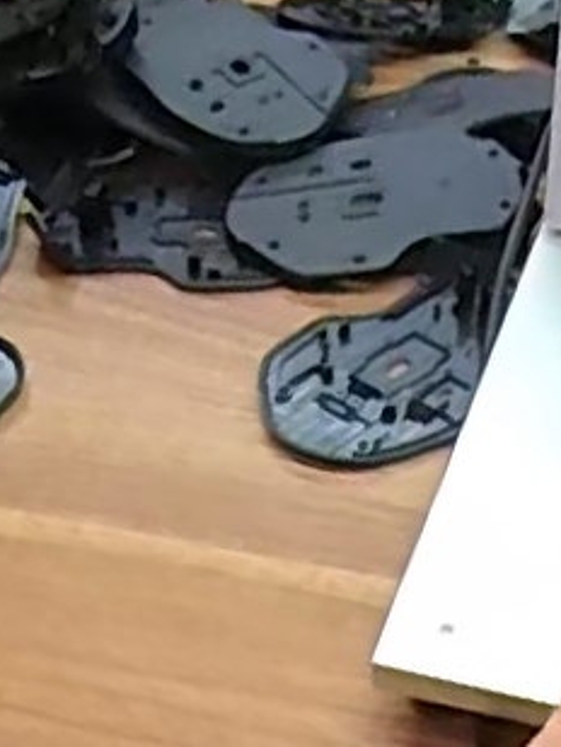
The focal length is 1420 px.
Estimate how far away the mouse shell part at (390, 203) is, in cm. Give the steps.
Opposite edges: (242, 244), (513, 155)
Physical size: about 11.0 cm
Apparent size = sqrt((513 - 242)^2 + (244 - 155)^2) = 285 px
Distance = focal length * physical size / apparent size = 1420 * 11.0 / 285 = 54.8 cm
